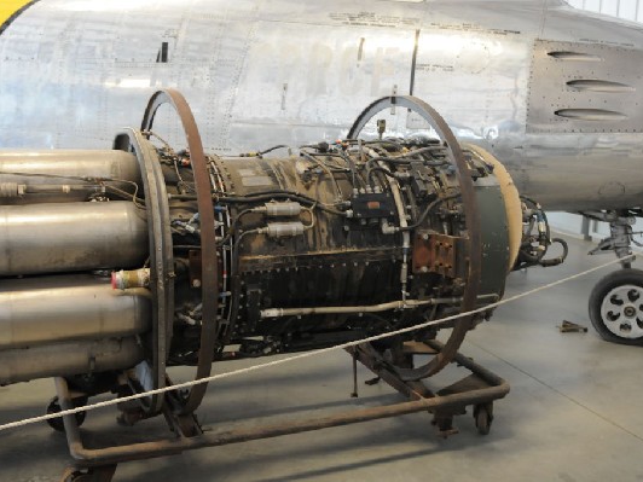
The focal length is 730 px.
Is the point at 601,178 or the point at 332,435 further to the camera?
the point at 601,178

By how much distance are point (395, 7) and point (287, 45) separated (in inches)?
39.9

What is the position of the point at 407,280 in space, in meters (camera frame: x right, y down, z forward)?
(0.45, 0.21, 3.80)

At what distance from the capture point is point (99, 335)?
3.20 meters

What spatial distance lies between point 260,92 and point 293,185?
253 centimetres

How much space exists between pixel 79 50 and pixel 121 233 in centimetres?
355

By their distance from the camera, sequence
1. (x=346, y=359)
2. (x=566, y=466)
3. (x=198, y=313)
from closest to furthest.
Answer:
(x=198, y=313), (x=566, y=466), (x=346, y=359)

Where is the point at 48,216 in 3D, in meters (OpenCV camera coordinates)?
(-1.17, -0.10, 3.13)

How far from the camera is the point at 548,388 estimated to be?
16.5ft

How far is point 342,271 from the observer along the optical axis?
3.63 m

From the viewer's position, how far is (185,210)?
3.46 metres

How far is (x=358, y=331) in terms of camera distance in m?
3.96

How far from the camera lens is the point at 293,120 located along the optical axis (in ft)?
19.6

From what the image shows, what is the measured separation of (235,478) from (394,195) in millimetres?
1666

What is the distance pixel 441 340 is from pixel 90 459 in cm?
351

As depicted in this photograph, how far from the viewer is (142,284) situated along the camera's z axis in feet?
10.3

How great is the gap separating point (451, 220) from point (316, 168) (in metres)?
0.76

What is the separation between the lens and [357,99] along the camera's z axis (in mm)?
5961

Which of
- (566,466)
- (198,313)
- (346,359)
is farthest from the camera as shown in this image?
(346,359)

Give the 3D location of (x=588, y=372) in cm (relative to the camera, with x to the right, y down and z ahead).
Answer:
(196, 97, 535)

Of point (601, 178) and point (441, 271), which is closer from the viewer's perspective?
point (441, 271)

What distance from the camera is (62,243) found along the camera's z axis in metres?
3.12

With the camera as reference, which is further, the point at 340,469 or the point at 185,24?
the point at 185,24
